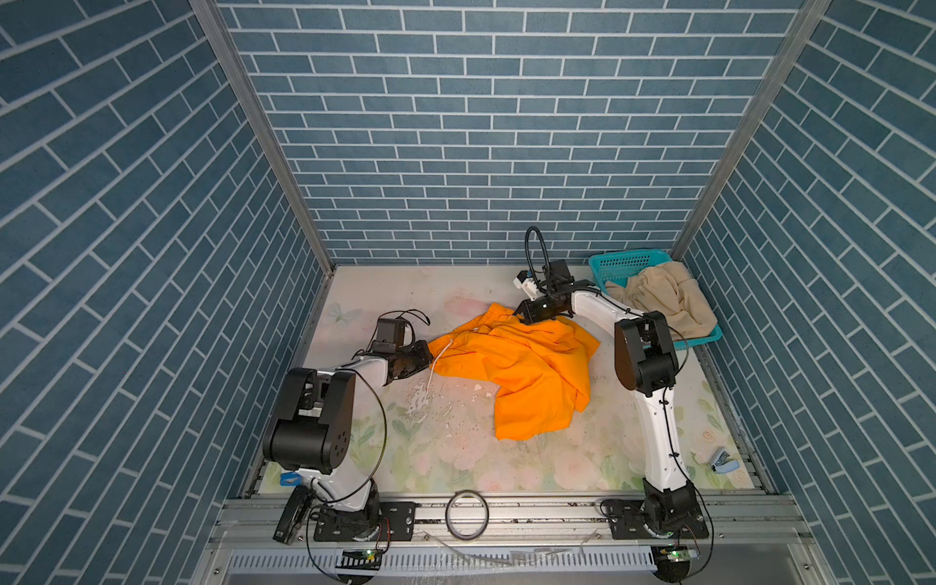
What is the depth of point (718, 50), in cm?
79.1
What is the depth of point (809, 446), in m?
0.737
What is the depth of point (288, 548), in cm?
72.1
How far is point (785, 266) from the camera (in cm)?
79.8
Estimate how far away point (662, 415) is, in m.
0.641
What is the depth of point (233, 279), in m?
0.809
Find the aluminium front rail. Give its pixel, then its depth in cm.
(510, 542), 73.4 cm
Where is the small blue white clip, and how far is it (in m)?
(723, 464), 0.809 m
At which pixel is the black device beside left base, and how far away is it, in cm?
(285, 530), 71.3 cm
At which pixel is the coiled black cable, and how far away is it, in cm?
(453, 531), 73.3 cm
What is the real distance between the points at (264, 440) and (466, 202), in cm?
81.5
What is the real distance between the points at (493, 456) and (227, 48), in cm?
107.2
